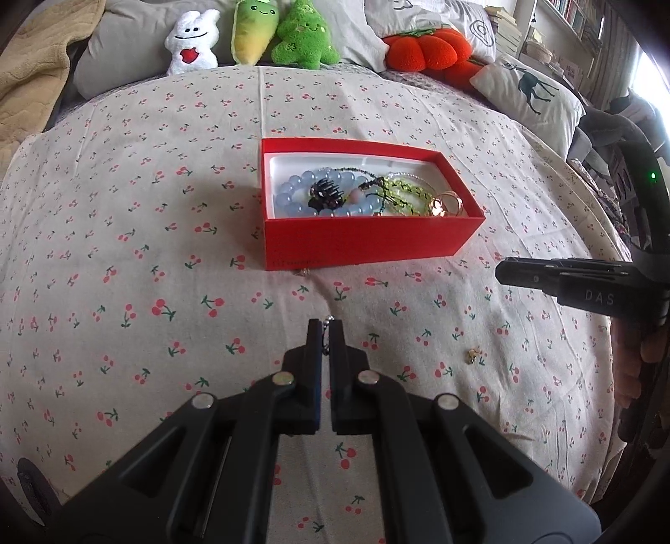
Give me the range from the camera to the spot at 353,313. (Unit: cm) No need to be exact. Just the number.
18

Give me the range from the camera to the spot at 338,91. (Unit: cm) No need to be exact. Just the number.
33

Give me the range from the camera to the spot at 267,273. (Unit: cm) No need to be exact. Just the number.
19

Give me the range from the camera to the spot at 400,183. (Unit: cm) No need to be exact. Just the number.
21

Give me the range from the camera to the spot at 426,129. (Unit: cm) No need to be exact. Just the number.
36

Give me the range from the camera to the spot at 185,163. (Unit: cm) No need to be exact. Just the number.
23

